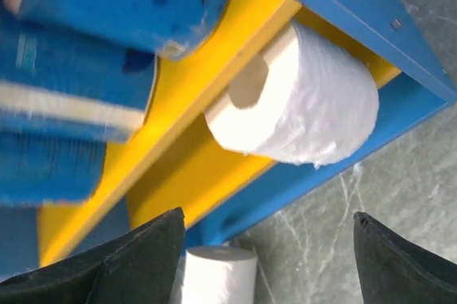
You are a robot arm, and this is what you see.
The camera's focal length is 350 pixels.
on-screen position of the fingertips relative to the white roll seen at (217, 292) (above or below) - Above
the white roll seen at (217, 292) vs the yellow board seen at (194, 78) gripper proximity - The yellow board
